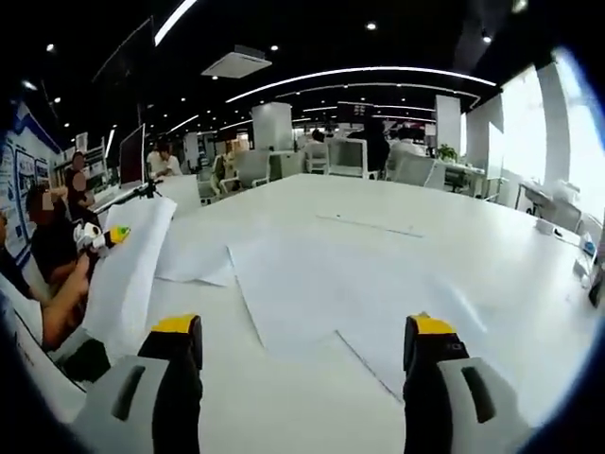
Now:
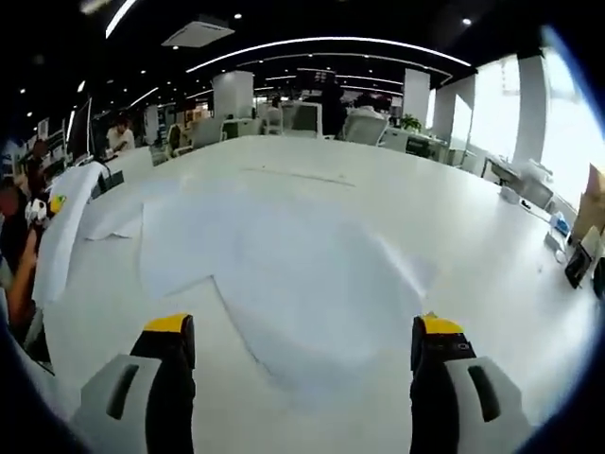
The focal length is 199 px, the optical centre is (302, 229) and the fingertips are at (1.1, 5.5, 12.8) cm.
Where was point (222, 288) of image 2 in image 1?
[350, 341]
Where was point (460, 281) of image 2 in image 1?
[511, 319]
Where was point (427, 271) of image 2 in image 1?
[488, 312]
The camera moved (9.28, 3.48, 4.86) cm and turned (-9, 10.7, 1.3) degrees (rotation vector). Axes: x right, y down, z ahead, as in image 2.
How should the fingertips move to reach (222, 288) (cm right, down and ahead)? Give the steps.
In image 1: (350, 341)
Lens distortion: too large to triangulate
Depth: about 17.1 cm
Right of the camera: about -7.6 cm
Down from the camera: about 5.6 cm
From the fingertips = (right, down, depth) - fingertips = (-7.6, 5.6, 17.1) - (1.1, 5.5, 12.8) = (-8.7, 0.1, 4.3) cm
Would closing now pinch that exact spot? no
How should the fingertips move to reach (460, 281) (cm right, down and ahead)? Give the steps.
In image 1: (511, 319)
Lens distortion: too large to triangulate
Depth: about 17.3 cm
Right of the camera: about 18.5 cm
Down from the camera: about 6.0 cm
From the fingertips = (right, down, depth) - fingertips = (18.5, 6.0, 17.3) - (1.1, 5.5, 12.8) = (17.4, 0.5, 4.5) cm
Would closing now pinch that exact spot? no
